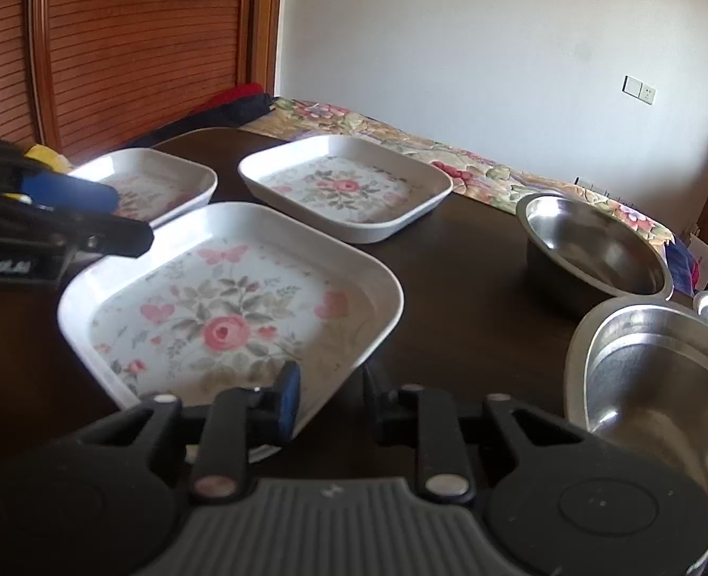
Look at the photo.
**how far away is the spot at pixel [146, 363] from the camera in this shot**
Somewhere near 16 cm.

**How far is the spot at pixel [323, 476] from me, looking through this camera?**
That's 14 cm.

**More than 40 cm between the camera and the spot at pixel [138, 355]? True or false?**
false

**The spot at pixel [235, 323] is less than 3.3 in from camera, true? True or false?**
false

